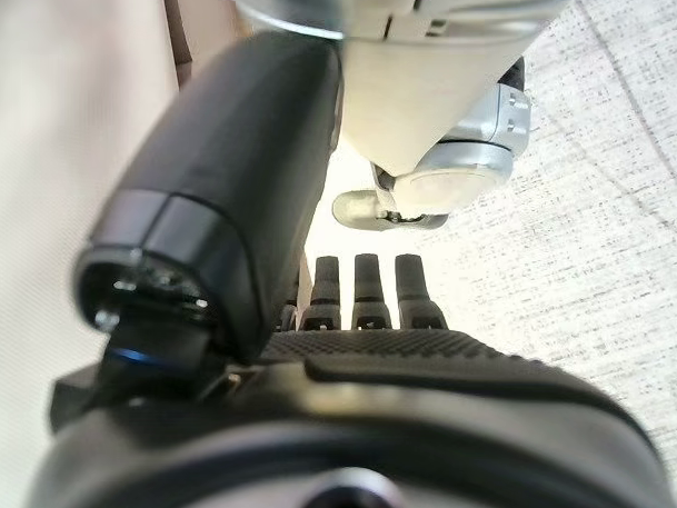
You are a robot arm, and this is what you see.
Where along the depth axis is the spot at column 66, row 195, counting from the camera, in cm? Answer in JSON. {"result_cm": 27.3}
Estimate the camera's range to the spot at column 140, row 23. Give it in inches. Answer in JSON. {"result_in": 14.8}
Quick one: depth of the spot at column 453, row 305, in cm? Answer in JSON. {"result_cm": 60.6}
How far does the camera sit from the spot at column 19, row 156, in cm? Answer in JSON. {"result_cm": 26.3}
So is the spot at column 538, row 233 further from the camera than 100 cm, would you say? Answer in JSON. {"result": false}
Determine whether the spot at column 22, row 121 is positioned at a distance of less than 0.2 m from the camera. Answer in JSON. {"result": false}
